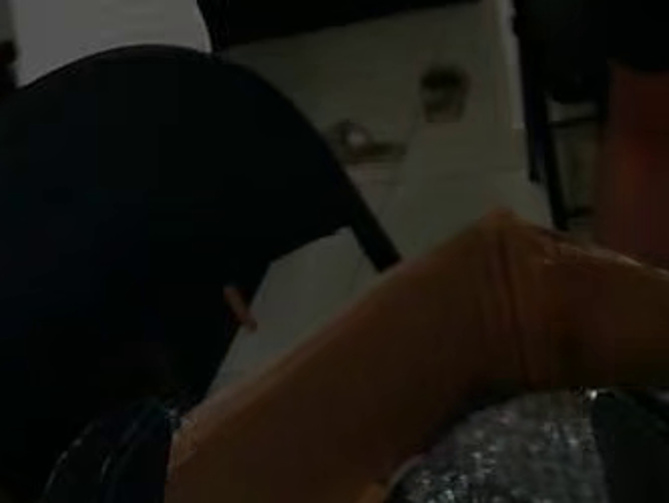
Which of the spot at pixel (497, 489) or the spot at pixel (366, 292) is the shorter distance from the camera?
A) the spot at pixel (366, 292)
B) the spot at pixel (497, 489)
B) the spot at pixel (497, 489)
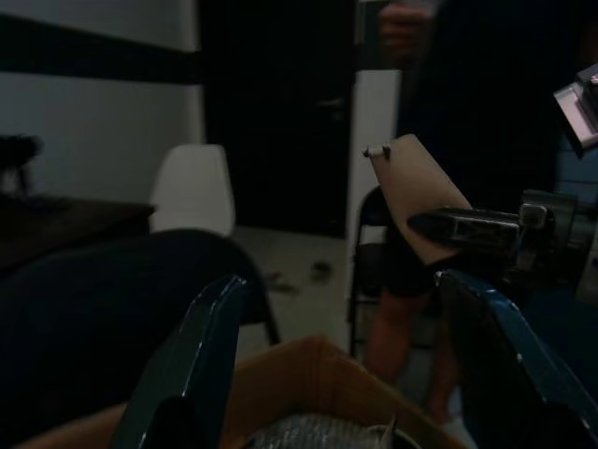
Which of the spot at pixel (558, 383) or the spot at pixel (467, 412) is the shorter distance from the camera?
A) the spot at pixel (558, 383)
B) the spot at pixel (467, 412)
A) the spot at pixel (558, 383)
